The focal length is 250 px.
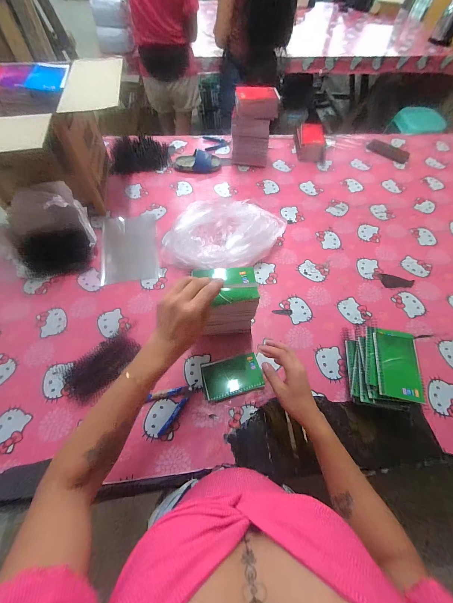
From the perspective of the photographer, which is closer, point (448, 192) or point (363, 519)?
point (363, 519)

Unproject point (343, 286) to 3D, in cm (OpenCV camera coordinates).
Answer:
(33.8, -4.3, 71.7)

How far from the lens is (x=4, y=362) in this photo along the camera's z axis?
59.3 cm

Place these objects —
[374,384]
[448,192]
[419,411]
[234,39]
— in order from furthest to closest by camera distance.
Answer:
[234,39]
[448,192]
[419,411]
[374,384]

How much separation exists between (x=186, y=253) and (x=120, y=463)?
0.503 m

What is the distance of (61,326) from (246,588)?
648 millimetres

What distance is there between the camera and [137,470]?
0.493 metres

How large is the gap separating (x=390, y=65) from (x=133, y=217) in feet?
7.213

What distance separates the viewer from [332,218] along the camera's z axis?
86.9 cm

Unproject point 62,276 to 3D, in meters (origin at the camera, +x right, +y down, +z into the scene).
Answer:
(-0.477, -0.073, 0.720)

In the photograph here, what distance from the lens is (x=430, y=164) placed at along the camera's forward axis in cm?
105.3

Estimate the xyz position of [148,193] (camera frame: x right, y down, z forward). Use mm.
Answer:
(-285, -394, 905)

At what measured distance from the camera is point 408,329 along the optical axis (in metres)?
0.663

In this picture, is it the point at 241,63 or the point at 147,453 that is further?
the point at 241,63

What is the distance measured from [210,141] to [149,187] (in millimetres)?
375

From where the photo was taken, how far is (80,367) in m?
0.586

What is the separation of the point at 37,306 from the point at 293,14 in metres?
1.957

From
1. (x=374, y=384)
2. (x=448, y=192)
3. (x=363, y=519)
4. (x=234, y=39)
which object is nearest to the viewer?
(x=363, y=519)

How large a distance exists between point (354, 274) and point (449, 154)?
3.077 feet

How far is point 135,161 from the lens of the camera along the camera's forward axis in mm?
974

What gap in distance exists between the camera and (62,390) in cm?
56.3

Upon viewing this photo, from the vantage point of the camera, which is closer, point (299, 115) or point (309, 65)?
point (309, 65)

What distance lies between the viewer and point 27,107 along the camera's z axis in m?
0.671
